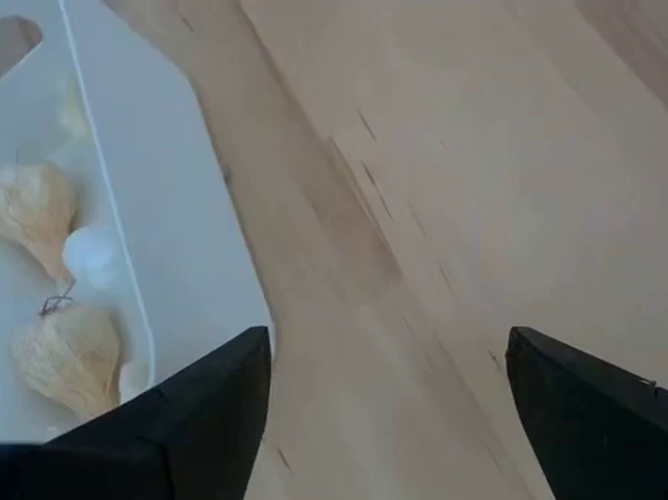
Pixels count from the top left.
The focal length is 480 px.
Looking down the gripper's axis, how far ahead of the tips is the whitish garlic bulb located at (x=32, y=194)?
13.4 cm
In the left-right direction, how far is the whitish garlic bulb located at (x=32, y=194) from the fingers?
left: 16.8 cm
